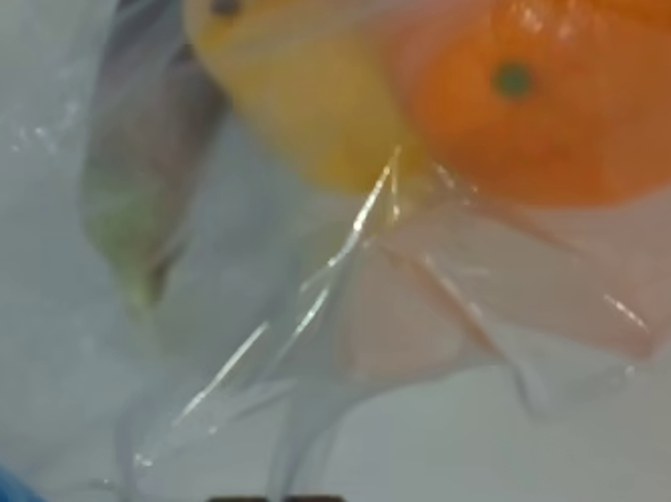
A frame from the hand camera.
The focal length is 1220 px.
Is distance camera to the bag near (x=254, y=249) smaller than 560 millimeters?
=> Yes.
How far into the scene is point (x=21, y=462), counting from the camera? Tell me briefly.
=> Estimated at 407 millimeters.
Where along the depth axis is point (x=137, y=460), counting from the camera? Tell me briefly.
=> About 375 millimeters from the camera.
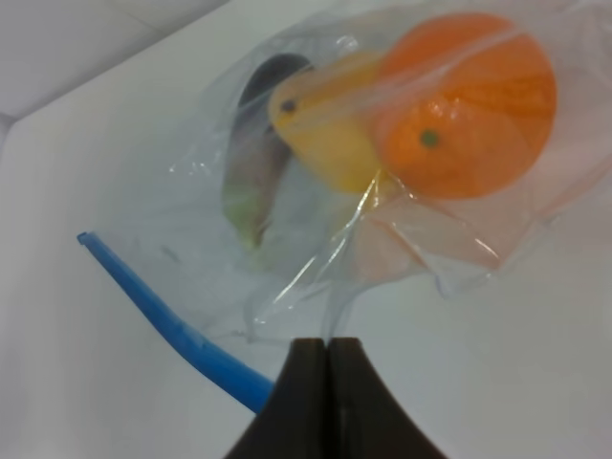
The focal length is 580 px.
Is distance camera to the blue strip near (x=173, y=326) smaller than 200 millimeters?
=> No.
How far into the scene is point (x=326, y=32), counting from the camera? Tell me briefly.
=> Estimated at 394 millimeters.
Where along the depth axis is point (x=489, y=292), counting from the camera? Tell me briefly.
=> About 278 millimeters from the camera.
